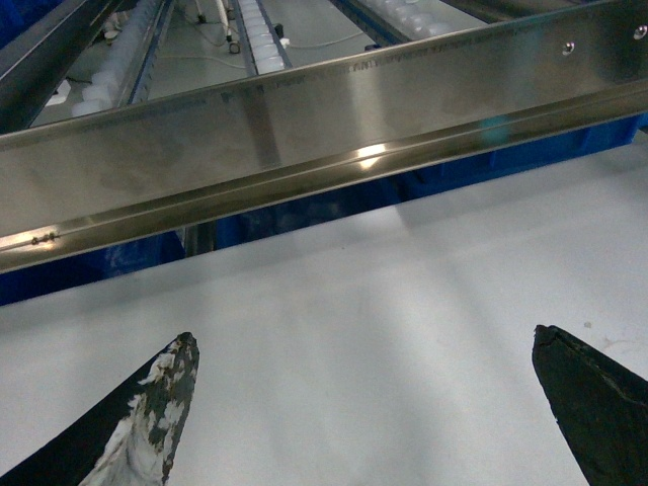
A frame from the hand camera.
| lens-to-pixel (628, 209) distance | 390 mm |
| pixel (557, 351) or pixel (204, 104) farther away | pixel (204, 104) |
| direct distance pixel (204, 104)–pixel (493, 263) | 268 mm |
| pixel (184, 374) z distance from camera | 90 mm |
| camera range to pixel (542, 180) | 421 mm |
| pixel (184, 374) ↔ pixel (628, 209) distance | 440 mm |
